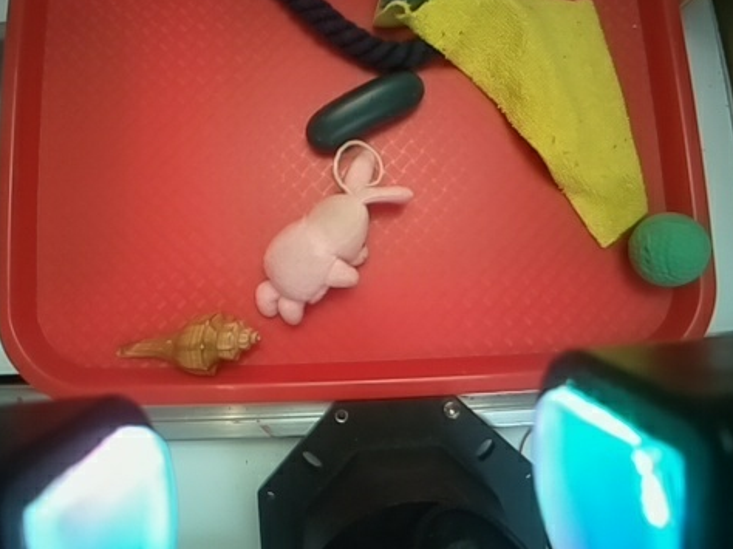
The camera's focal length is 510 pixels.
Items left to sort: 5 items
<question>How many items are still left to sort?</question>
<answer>5 items</answer>
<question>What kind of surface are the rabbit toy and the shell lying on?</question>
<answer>They are lying on a red plastic tray with a raised rim.</answer>
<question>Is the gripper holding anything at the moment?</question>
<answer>No, the gripper is not holding anything.</answer>
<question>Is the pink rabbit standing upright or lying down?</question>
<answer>Lying down</answer>
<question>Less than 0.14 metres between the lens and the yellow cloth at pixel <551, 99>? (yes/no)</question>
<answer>no</answer>
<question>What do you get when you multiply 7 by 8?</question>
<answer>56</answer>
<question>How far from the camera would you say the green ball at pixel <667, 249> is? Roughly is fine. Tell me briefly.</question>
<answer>Somewhere near 0.29 metres.</answer>
